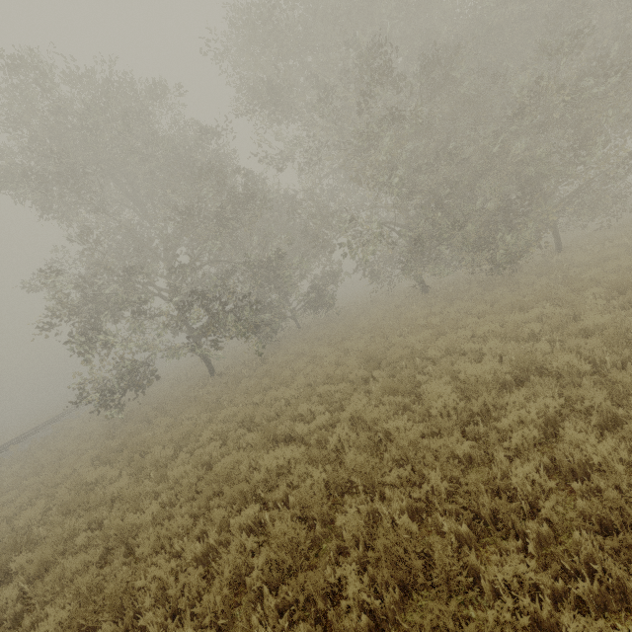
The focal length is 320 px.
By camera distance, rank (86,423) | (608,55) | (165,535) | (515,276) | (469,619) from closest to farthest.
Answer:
(469,619)
(165,535)
(608,55)
(515,276)
(86,423)

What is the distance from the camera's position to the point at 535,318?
9.41 meters

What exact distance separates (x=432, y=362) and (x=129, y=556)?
28.0ft

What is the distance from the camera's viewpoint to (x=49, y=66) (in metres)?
12.6

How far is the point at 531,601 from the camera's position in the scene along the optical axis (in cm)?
312

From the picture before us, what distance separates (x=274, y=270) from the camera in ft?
61.4

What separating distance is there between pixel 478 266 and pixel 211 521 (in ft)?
48.1

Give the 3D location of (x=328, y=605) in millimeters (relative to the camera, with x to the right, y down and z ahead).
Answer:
(139, 3253, 3547)

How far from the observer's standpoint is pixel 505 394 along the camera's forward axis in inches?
225

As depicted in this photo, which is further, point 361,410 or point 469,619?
point 361,410

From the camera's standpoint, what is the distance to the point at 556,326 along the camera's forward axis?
27.6ft

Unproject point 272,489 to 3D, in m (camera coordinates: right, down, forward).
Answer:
(-0.90, 3.55, 6.47)

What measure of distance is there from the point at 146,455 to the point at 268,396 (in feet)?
13.6

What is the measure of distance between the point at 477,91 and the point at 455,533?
15.0 meters

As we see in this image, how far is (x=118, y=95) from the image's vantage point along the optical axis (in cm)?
1508

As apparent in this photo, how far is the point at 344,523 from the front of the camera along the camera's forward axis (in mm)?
4637

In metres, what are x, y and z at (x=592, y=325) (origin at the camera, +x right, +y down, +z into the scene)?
(6.31, 0.21, 7.22)

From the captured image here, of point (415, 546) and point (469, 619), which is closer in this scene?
point (469, 619)

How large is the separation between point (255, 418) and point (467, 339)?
284 inches

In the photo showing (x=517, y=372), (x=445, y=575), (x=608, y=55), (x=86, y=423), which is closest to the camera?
(x=445, y=575)

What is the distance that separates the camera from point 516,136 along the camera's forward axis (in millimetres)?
13531

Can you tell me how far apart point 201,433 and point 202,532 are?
4.20m

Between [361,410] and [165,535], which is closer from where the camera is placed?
[165,535]
